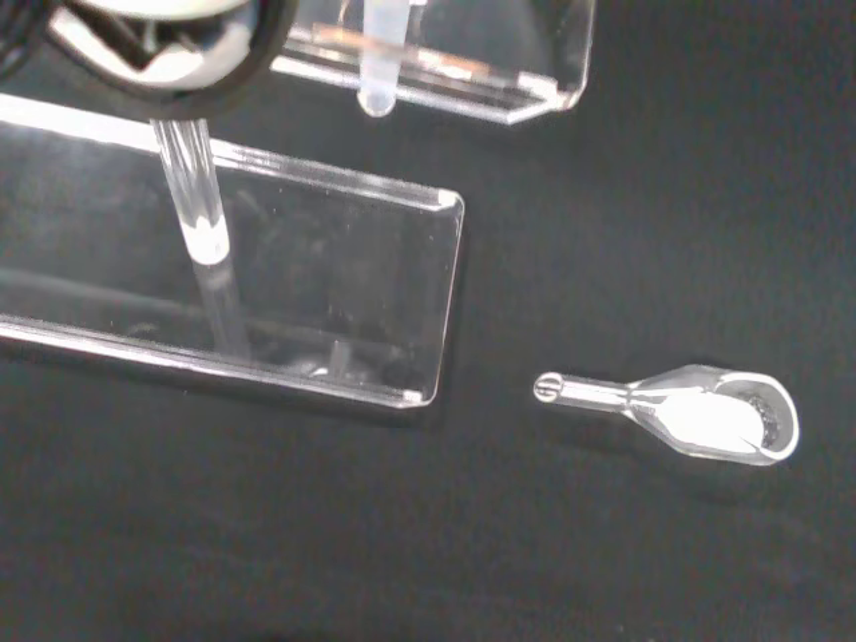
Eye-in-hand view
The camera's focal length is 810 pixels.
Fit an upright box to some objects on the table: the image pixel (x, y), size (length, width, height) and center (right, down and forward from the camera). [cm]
clear plastic scoop: [700, 411], [10.4, 3.3, 1.9], [9.7, 3.4, 32.9] cm

